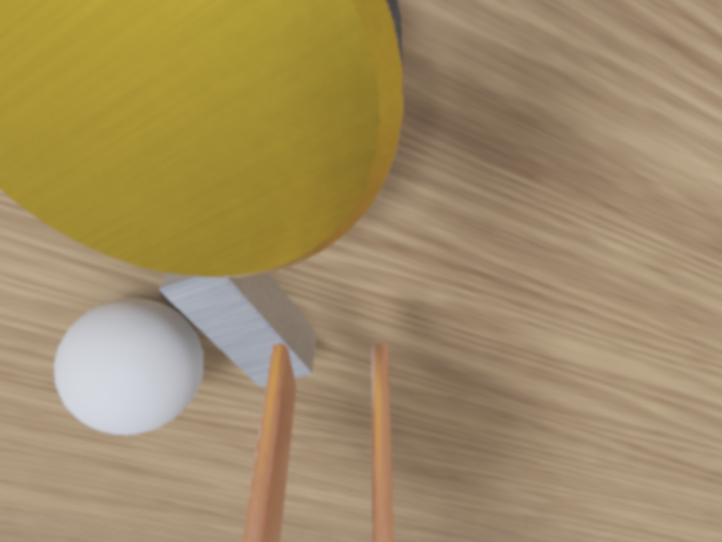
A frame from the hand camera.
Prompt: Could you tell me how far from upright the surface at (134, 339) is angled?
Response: 12°

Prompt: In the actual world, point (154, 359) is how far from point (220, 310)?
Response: 2.4 centimeters

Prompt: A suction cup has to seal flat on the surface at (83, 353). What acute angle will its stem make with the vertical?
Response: 64°

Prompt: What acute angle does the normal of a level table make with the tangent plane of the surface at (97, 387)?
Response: 53°

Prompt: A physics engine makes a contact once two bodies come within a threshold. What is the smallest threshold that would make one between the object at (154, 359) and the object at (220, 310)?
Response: 0.7 centimeters

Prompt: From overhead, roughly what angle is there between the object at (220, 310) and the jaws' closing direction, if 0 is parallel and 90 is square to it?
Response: 67°

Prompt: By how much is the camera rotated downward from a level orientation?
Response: 47°

